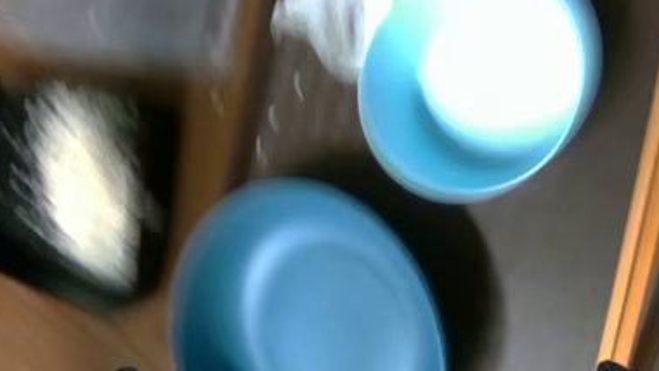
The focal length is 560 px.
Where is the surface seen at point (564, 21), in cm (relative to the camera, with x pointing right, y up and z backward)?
(11.1, 7.7, -26.2)

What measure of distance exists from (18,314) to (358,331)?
1.412ft

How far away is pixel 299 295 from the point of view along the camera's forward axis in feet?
1.294

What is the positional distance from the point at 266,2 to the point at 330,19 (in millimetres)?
93

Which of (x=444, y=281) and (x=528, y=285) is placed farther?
(x=444, y=281)

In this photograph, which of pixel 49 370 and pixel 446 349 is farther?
pixel 49 370

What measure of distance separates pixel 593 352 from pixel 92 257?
0.436 meters

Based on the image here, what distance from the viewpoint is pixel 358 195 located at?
0.371 m

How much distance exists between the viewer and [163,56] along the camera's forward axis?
47.2 centimetres

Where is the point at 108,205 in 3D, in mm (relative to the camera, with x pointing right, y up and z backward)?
(-199, -19, -519)

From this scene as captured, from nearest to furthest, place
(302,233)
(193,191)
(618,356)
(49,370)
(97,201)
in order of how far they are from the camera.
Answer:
1. (618,356)
2. (302,233)
3. (193,191)
4. (97,201)
5. (49,370)

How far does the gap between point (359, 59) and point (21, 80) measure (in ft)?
1.412

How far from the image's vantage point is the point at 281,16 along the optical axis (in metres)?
0.392

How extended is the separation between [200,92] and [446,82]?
0.710 ft

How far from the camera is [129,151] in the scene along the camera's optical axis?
19.49 inches

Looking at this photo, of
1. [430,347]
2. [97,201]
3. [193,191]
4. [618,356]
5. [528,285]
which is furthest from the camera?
[97,201]

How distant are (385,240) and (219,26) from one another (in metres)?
0.225

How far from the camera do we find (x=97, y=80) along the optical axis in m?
0.531

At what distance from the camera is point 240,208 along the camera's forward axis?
381 mm

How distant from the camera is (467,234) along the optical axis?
0.328 meters

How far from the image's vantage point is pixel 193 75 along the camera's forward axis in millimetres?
461

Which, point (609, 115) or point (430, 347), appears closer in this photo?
point (609, 115)

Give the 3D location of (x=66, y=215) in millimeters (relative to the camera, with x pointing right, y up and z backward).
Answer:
(-253, -30, -555)
